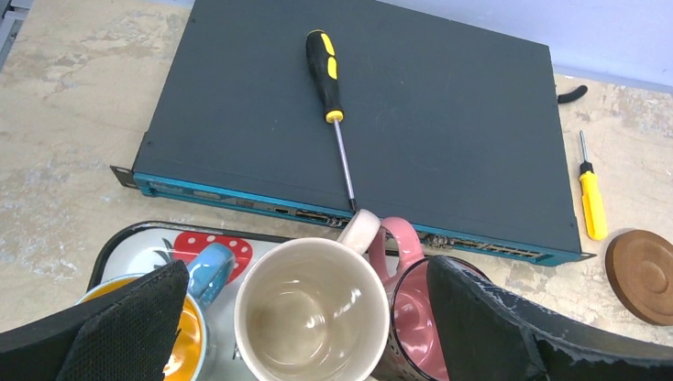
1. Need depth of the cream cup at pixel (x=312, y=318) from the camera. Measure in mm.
351 mm
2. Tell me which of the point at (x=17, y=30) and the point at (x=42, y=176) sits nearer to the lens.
The point at (x=42, y=176)
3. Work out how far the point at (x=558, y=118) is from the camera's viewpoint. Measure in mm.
472 mm
